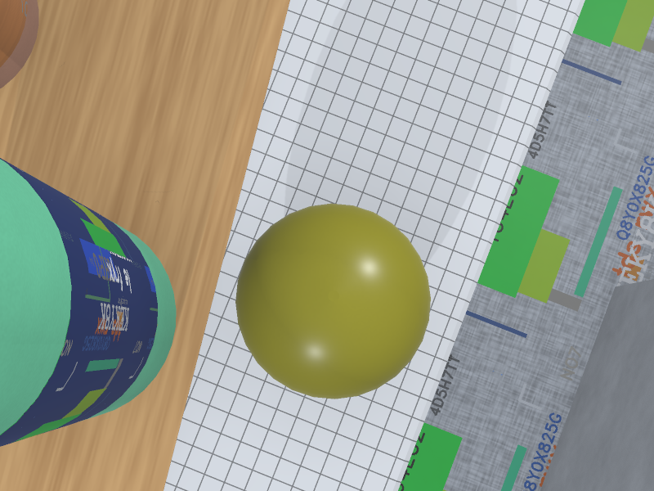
* **farther object (the ball seen at <333, 301> | the spot at pixel <352, 110>):** The spot at pixel <352, 110>
* **the spot at pixel <33, 410> observed depth:** 8.7 inches
* **the spot at pixel <621, 470> z-depth:** 38.2 inches
* **depth reading for the spot at pixel <346, 340>:** 11.9 inches
